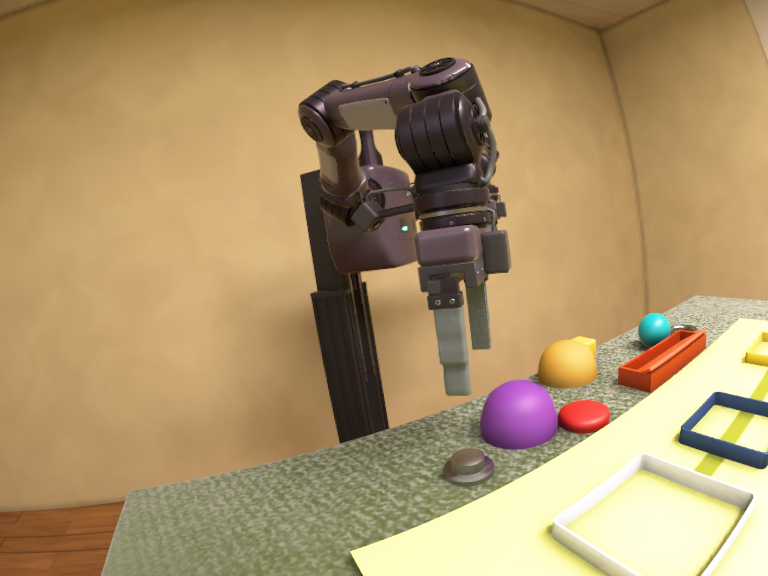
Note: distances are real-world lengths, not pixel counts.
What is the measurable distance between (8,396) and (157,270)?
107.3 cm

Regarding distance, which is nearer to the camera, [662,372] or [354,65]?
[662,372]

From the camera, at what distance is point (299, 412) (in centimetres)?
181.9

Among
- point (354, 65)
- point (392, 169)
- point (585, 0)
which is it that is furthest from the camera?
point (585, 0)

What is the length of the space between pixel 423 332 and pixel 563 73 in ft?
7.195

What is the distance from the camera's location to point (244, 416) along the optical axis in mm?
1716

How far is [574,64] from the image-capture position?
2.469 m

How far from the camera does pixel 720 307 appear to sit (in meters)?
0.715

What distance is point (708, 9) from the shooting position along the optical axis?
5.316ft

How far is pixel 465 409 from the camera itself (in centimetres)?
54.2

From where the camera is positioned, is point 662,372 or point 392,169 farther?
point 392,169

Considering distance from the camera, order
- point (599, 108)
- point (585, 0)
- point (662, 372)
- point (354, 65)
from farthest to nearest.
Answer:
point (599, 108) > point (585, 0) > point (354, 65) > point (662, 372)

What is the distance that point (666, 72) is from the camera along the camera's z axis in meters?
2.177

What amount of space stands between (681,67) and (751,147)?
0.822 metres

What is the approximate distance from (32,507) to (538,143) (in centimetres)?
374.6

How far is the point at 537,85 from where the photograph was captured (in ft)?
7.584

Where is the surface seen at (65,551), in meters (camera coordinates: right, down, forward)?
(-1.383, 1.144, 1.018)

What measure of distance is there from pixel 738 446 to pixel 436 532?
298 mm

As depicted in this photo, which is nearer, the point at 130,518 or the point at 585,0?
the point at 130,518

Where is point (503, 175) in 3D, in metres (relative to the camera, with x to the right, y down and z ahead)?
(0.717, -0.675, 2.211)

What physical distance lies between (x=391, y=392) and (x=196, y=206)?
1.330m

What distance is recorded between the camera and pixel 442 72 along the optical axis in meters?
0.336

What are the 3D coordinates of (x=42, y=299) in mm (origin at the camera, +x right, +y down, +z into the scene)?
(-1567, 53, 1317)
